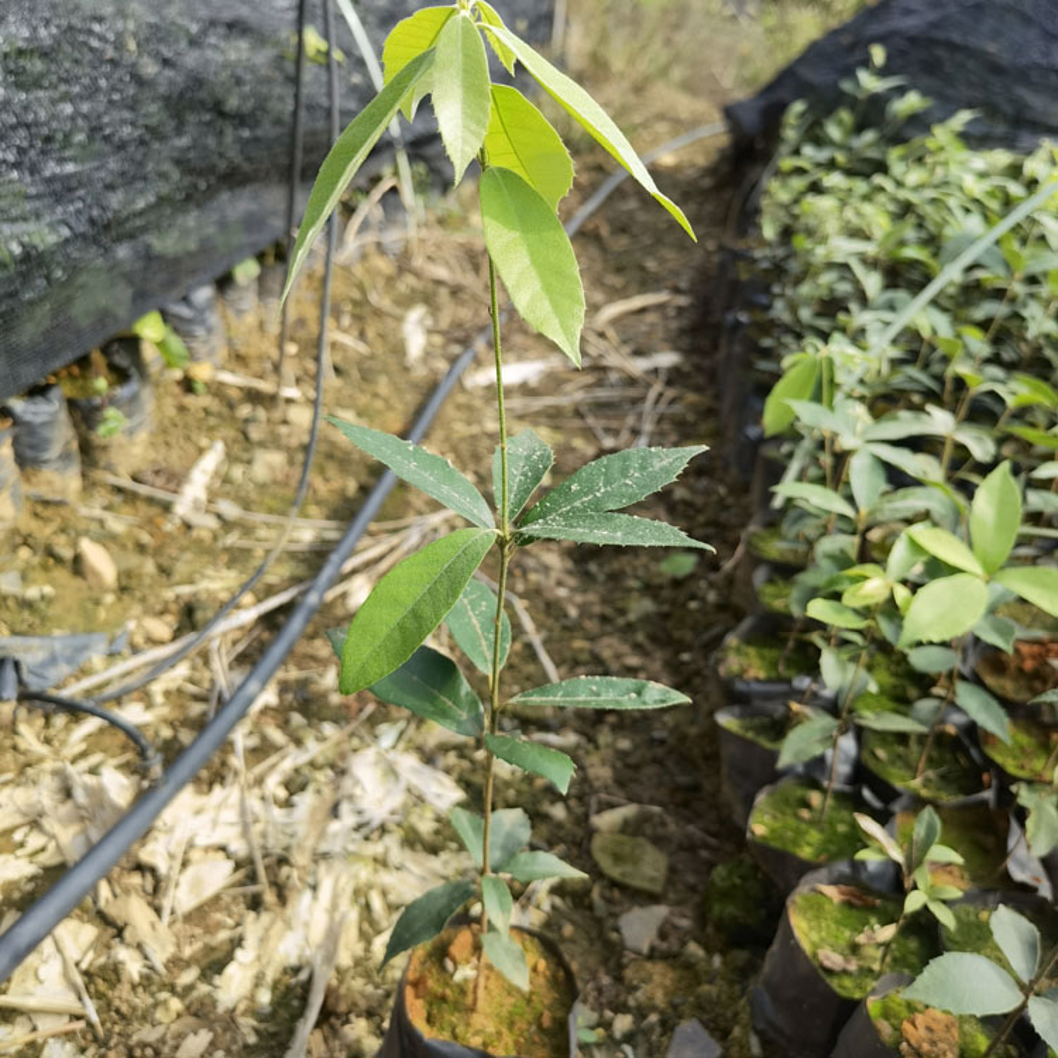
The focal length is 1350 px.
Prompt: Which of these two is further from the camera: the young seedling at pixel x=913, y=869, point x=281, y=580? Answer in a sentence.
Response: It would be point x=281, y=580.

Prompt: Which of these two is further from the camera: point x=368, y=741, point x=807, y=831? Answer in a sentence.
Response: It would be point x=368, y=741.

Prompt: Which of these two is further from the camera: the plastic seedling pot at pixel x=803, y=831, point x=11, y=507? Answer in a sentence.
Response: It would be point x=11, y=507.

